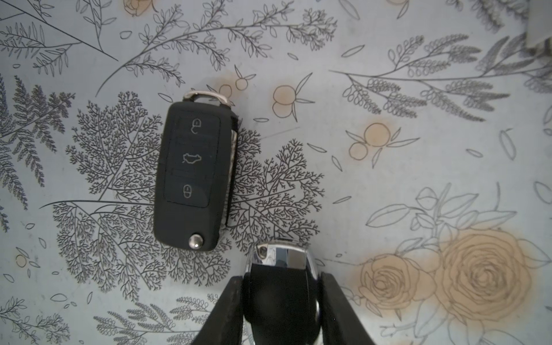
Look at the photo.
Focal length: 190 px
depth of the black flip key fob seen at column 192, row 173: 8.4 centimetres
the car key seen at column 279, row 258 observed depth: 8.6 centimetres
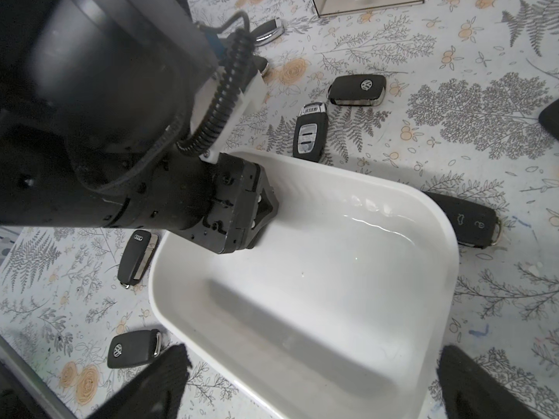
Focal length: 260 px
depth of the black fob seen at column 465, row 221: 19.0 centimetres
the spot at pixel column 344, row 83 observed depth: 30.1 centimetres
